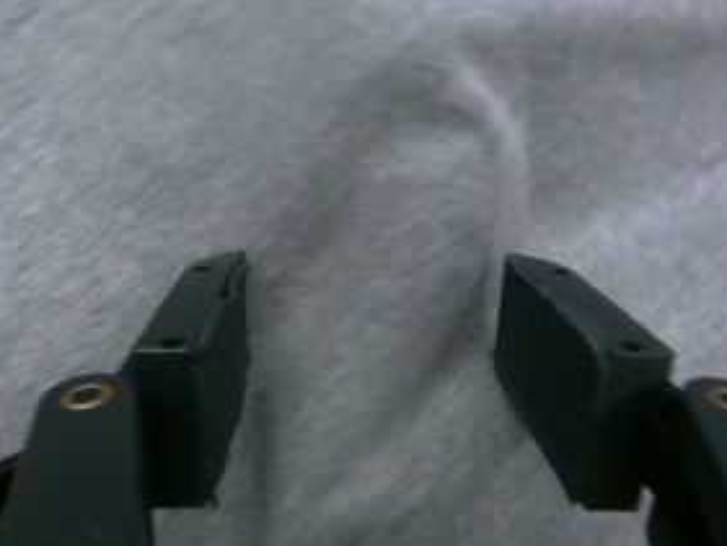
Which is more close to camera, pixel column 218, row 296 or pixel column 433, row 166? -> Pixel column 218, row 296.
As seen in the photo, which lies farther from the camera: pixel column 666, row 164 or pixel column 611, row 498? -> Pixel column 666, row 164.
Compared with pixel column 384, row 146, is pixel column 71, row 353 farther from the camera? True or false? -> False.
